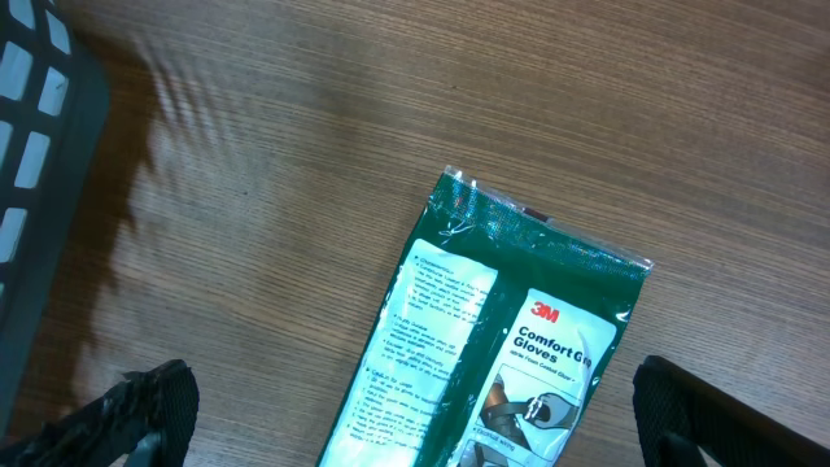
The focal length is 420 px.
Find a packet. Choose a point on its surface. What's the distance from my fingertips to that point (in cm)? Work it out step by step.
Where the fingertips would meet: pixel (412, 383), depth ≈ 9.5 cm
Packet: pixel (514, 292), depth ≈ 24.2 cm
Ahead = object depth − fingertip depth = 24.2 − 9.5 = 14.7 cm
Right of the fingertips ≈ 5.7 cm
Down from the fingertips ≈ 0.0 cm
Straight-line distance = √(ahead² + right² + down²) = √(14.7² + 5.7² + 0.0²) = 15.8 cm
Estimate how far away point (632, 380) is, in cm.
25.7
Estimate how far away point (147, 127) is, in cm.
25.1
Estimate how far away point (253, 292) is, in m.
0.249
